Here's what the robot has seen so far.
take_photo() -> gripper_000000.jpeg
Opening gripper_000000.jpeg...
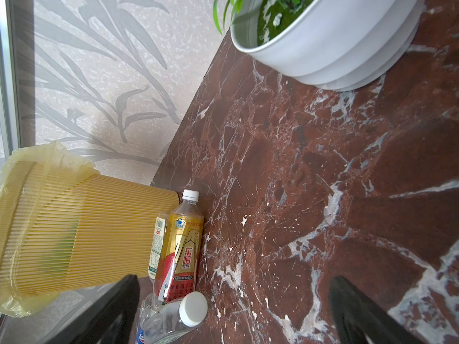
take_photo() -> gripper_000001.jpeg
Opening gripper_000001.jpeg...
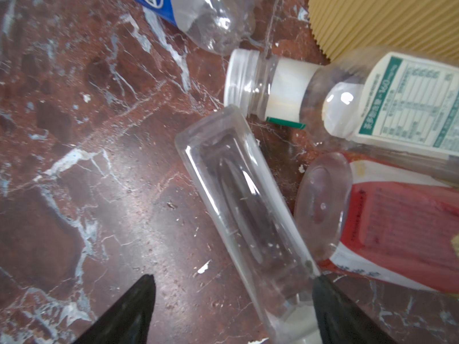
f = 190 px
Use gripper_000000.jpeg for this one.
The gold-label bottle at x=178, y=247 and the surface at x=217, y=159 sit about 0.166 m from each other.
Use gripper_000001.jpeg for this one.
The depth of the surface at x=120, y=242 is 0.162 m.
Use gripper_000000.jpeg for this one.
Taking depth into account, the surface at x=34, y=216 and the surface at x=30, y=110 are 0.351 m apart.
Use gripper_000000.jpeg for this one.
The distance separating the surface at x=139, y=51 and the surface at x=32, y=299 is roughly 0.509 m.
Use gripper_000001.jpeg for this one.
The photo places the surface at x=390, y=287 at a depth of 0.162 m.
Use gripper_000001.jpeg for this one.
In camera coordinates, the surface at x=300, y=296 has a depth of 0.100 m.
